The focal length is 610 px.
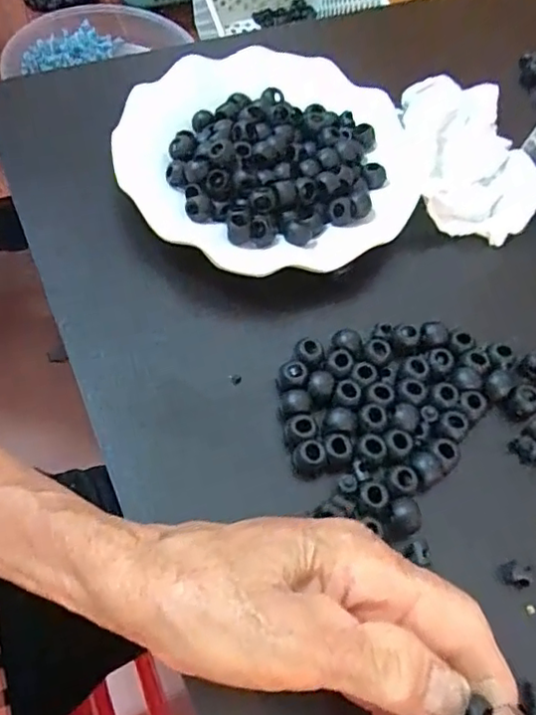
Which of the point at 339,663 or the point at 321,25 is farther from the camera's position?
the point at 321,25

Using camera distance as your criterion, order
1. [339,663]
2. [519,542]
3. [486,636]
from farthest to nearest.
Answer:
1. [519,542]
2. [486,636]
3. [339,663]

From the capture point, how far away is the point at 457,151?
0.395m

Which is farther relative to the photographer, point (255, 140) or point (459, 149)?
point (459, 149)

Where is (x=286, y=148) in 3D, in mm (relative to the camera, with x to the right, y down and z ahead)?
(11, -123, 356)

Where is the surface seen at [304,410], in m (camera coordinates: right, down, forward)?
(0.017, 0.025, 0.295)

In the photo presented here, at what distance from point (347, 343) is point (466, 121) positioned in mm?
194

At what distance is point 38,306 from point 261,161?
931 mm

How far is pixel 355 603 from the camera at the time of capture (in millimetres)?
203

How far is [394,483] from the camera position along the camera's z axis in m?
0.284

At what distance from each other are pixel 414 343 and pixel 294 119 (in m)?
0.160

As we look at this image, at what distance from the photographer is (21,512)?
237 millimetres

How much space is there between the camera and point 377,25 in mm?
498

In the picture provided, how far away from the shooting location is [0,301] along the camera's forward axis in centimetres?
114.4

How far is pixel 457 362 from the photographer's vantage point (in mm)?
320

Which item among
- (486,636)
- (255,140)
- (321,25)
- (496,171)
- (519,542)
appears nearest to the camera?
(486,636)

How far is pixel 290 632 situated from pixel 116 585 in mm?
60

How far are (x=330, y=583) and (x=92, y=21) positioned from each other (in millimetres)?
764

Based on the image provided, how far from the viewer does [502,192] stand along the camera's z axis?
15.37 inches

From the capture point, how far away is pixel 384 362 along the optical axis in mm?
316

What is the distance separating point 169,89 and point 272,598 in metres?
0.313

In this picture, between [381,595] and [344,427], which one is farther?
[344,427]

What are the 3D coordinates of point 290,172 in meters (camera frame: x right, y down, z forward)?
(0.013, -0.107, 0.351)
